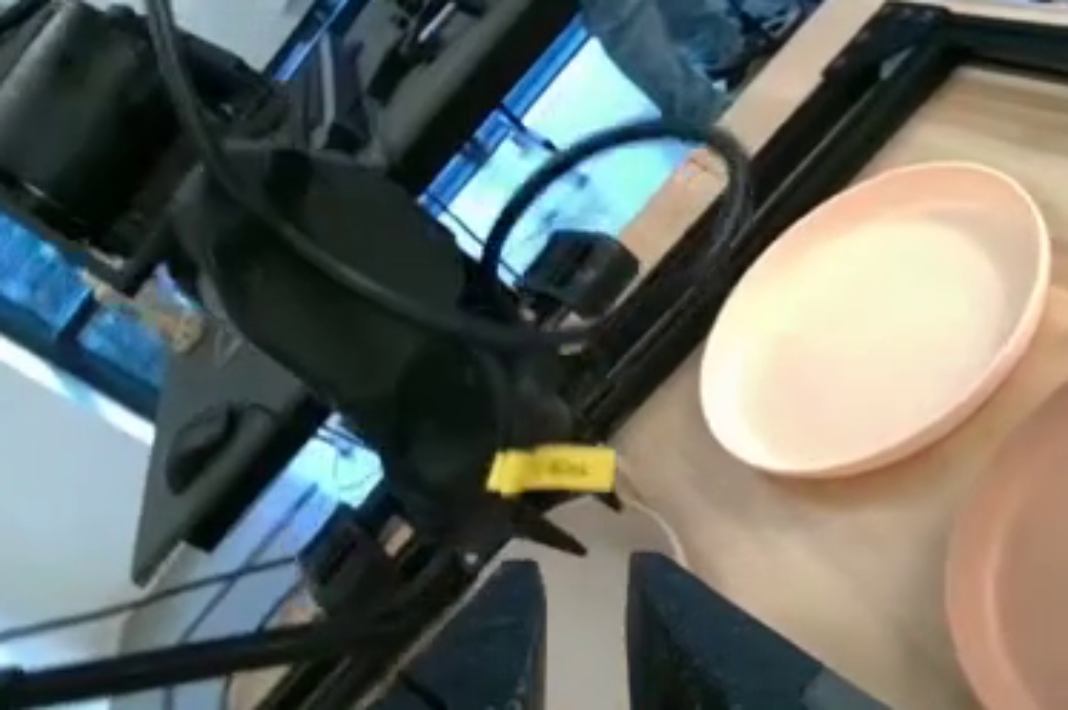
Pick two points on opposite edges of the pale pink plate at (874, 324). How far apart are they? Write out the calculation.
Physical span ≈ 18.4 cm
Edges: (743, 457), (1016, 184)
Apparent span = √((1016 - 743)² + (457 - 184)²) = 386 px
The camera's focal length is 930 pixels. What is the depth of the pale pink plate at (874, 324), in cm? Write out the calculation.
Distance from the camera = focal length · physical span / apparent span = 930 · 18.4 / 386 = 44.3 cm
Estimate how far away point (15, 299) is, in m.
3.294
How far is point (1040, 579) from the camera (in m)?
0.349
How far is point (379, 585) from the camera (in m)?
0.365
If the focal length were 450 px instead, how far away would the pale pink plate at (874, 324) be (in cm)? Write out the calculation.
Distance from the camera = focal length · physical span / apparent span = 450 · 18.4 / 386 = 21.5 cm
